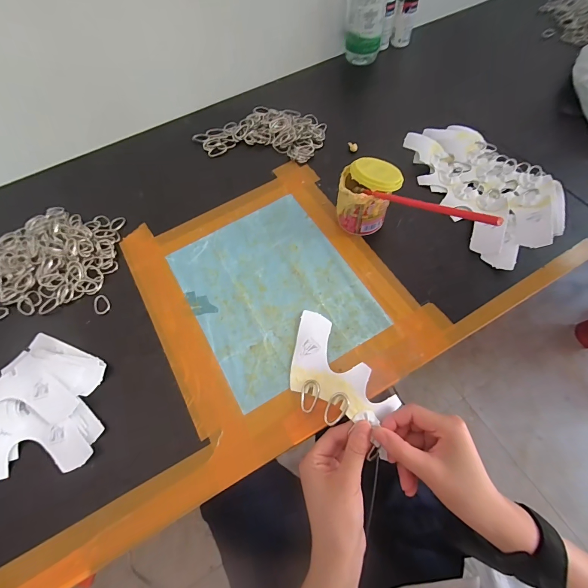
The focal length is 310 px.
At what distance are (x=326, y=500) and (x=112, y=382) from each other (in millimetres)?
272

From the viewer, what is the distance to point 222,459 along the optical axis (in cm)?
31.6

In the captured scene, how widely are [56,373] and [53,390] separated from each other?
18mm

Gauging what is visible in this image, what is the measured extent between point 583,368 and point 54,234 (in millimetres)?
1415

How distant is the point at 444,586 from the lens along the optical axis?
332 millimetres

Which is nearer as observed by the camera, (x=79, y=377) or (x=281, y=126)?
(x=79, y=377)

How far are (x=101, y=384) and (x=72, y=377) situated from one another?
3.0 cm

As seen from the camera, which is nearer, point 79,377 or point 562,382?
point 79,377

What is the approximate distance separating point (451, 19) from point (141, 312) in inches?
34.74

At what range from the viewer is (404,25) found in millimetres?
628

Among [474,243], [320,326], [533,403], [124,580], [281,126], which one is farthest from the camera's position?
[533,403]

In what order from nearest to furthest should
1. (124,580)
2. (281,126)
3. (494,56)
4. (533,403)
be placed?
1. (281,126)
2. (494,56)
3. (124,580)
4. (533,403)

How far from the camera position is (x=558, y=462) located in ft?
2.95

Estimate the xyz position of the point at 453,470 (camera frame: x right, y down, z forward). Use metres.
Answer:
(0.141, 0.155, 0.274)

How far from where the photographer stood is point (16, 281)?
0.42m

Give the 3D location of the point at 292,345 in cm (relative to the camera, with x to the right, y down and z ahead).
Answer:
(-0.2, 6.1, 36.6)

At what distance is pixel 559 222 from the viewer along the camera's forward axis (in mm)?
404

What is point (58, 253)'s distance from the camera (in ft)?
1.43

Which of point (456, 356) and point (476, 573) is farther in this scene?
point (456, 356)

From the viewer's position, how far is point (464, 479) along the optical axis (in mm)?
273

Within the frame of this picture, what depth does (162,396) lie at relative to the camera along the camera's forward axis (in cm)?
35.2

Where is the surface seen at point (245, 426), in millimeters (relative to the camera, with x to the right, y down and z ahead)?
(-52, 142, 332)

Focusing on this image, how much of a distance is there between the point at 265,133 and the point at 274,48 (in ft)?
0.72
